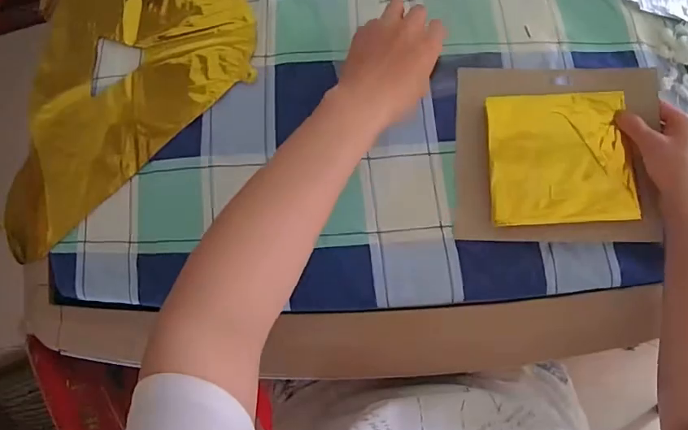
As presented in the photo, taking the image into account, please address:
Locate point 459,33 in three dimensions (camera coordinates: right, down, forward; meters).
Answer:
(0.108, -0.177, 0.456)

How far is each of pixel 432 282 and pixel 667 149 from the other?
229 millimetres

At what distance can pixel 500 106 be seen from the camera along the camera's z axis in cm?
42.2

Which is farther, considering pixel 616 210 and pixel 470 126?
pixel 470 126

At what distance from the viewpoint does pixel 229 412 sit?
0.26m

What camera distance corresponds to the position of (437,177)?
437 mm

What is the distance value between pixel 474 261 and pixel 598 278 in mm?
116

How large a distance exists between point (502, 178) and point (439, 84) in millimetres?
112

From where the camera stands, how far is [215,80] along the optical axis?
0.46 meters

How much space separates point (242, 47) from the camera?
466 mm

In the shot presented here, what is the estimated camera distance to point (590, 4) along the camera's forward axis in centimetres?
44.9

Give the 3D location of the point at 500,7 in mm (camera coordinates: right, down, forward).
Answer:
(154, -212, 460)

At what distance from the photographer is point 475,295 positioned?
0.41 meters

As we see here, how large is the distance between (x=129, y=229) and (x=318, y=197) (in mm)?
214

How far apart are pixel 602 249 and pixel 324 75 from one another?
0.31 m

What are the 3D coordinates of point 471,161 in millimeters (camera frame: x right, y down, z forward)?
(112, -47, 431)

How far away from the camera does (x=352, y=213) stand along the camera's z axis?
43.8cm

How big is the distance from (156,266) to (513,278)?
12.65 inches

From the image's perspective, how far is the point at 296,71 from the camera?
0.47 meters
